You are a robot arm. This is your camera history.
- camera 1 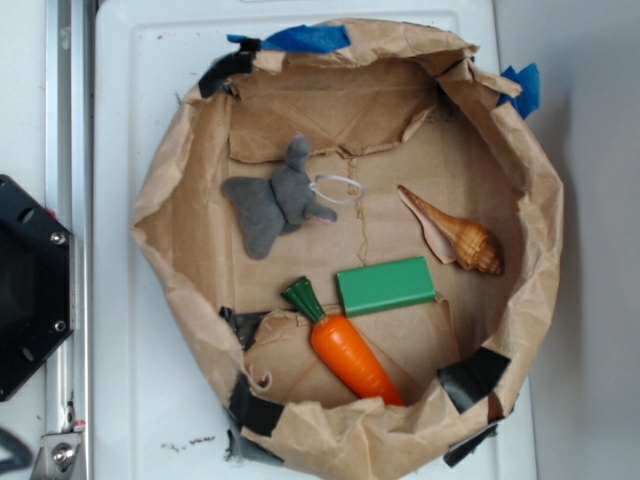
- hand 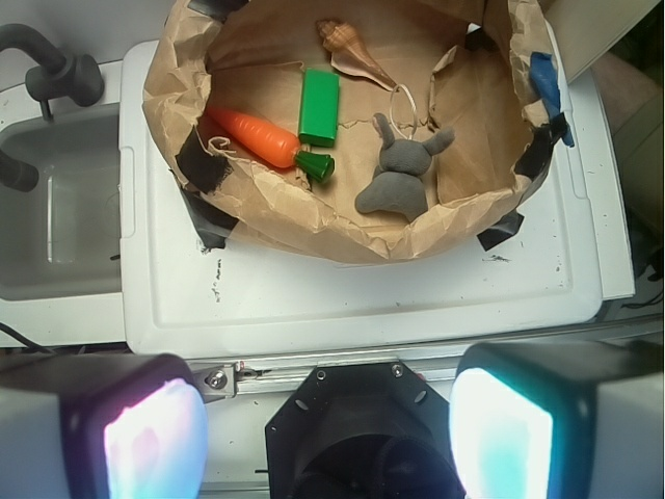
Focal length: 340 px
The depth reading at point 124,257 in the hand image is 11.6 inches.
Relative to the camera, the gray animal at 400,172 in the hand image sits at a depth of 10.0 inches.
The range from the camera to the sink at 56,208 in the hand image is 15.1 inches.
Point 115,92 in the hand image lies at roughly 12.8 inches from the camera.
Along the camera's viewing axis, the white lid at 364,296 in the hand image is 11.2 inches out.
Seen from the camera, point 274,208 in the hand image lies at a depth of 6.7 inches.
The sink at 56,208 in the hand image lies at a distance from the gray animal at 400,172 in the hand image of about 15.3 inches.
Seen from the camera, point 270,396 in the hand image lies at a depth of 11.1 inches.
